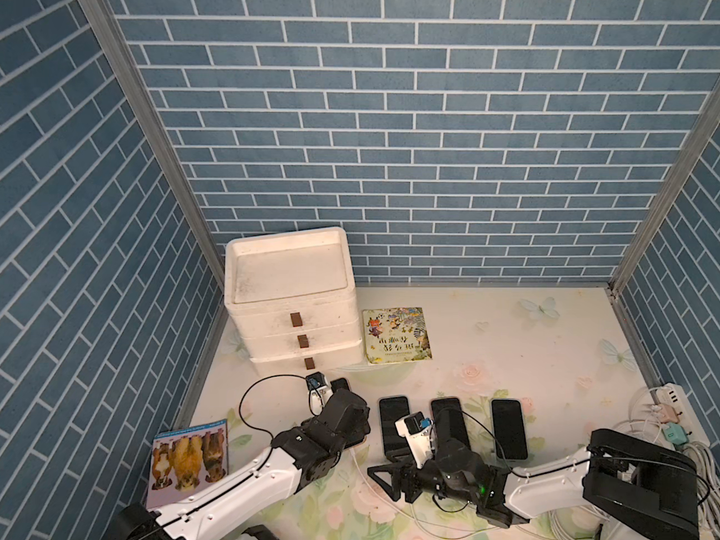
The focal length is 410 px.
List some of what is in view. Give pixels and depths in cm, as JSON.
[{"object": "green picture book", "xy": [396, 334], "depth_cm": 111.4}]
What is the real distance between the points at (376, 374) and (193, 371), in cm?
49.5
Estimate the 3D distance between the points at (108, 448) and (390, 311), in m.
0.696
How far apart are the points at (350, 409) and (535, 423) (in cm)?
49.8
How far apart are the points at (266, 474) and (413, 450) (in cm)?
27.6
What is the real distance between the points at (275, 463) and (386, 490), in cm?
24.8
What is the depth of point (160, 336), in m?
0.936
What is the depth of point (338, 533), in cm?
80.1
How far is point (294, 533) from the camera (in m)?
0.803
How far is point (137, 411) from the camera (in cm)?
85.4
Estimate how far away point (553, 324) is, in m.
1.157
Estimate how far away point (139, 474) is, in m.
0.866
